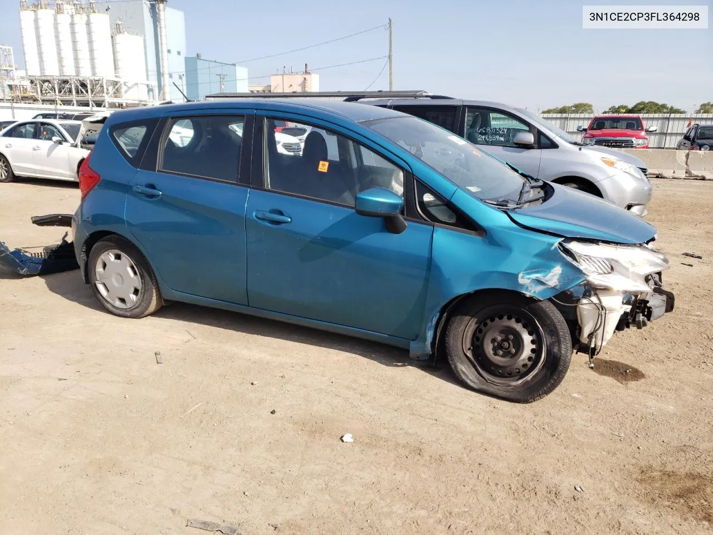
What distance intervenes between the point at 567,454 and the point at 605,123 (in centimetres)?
2504

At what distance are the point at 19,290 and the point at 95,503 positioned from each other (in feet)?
12.6

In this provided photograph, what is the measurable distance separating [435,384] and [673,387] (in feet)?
5.38

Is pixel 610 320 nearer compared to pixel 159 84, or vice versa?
pixel 610 320

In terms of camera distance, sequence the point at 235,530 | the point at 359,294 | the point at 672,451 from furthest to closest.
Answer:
the point at 359,294, the point at 672,451, the point at 235,530

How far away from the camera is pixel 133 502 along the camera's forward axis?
2.77 m

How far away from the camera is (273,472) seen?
9.81 feet

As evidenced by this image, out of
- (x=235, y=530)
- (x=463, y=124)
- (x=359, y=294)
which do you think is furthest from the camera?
(x=463, y=124)

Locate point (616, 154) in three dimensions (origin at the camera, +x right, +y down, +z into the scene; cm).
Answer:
(406, -176, 892)

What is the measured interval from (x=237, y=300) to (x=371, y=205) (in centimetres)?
147

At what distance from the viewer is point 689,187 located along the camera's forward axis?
15320 mm

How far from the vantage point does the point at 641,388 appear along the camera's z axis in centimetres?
391

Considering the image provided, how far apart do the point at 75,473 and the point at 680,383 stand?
12.7ft

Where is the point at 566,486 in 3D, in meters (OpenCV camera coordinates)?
(1.07, 1.11, 2.89)

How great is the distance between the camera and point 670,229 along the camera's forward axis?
933 cm

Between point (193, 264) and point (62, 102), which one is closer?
point (193, 264)

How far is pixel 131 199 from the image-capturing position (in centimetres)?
469

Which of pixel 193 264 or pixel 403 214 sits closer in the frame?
pixel 403 214

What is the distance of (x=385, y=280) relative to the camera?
150 inches

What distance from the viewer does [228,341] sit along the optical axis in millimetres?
4570

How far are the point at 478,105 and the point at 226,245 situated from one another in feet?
18.0

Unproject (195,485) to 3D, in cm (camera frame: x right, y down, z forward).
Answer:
(-81, 110, 289)

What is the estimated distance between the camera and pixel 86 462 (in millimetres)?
3062
